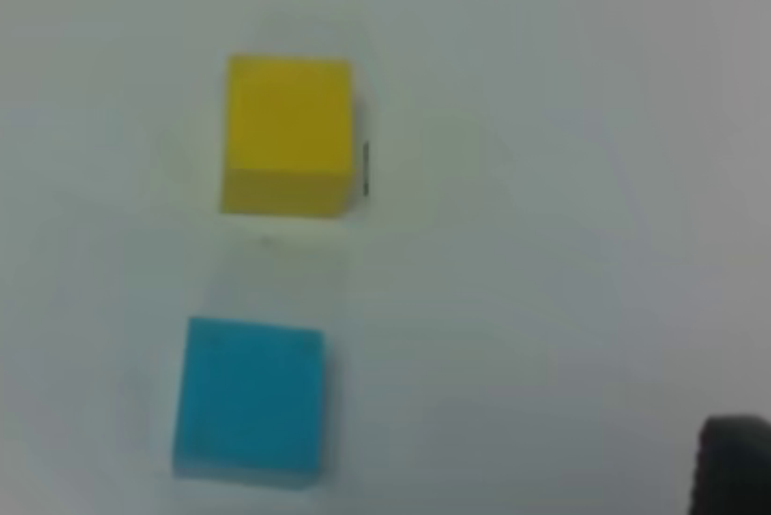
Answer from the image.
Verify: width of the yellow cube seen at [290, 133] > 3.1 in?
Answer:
No
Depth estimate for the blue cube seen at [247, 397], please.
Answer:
Approximately 12.0 in
